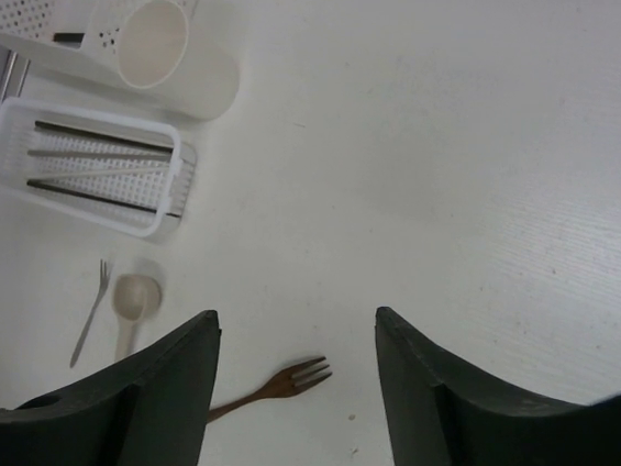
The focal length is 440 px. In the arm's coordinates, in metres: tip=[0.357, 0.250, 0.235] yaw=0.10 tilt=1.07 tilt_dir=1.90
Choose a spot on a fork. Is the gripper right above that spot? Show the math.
Fork: pixel (294, 379)
Going straight down, the gripper lands at: (406, 321)
Gap right in the image ≈ -0.096 m
Gap up in the image ≈ -0.048 m
Image right, in the arm's axes = (cos(yaw), sin(yaw)) = (cos(0.10), sin(0.10)) = (0.995, 0.100)
Image up, in the arm's axes = (-sin(yaw), cos(yaw)) = (-0.100, 0.995)
Move = gap right × image right + gap up × image up = -0.096 × (0.995, 0.100) + (-0.048) × (-0.100, 0.995) = (-0.091, -0.057) m
Goal = tip + move = (0.357, 0.250) + (-0.091, -0.057) = (0.266, 0.193) m
Length of the move = √((-0.091)² + (-0.057)²) = 0.107 m
Lined up (within 0.02 m)? 0.107 ≥ 0.02, so no
